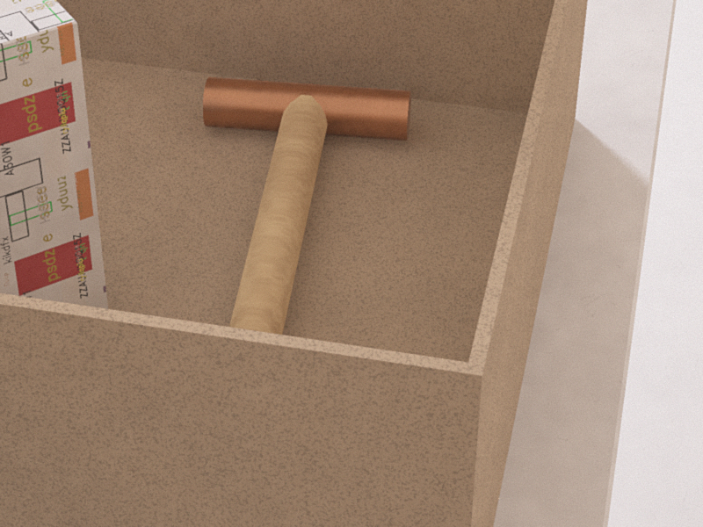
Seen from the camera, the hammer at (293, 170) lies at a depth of 882 millimetres.
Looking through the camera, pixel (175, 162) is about 930 millimetres away.
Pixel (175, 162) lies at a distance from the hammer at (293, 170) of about 81 millimetres.
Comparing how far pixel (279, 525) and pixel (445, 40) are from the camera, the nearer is pixel (279, 525).
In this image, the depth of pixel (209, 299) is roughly 844 millimetres.
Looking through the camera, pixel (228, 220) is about 891 millimetres away.
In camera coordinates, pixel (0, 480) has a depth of 641 millimetres.
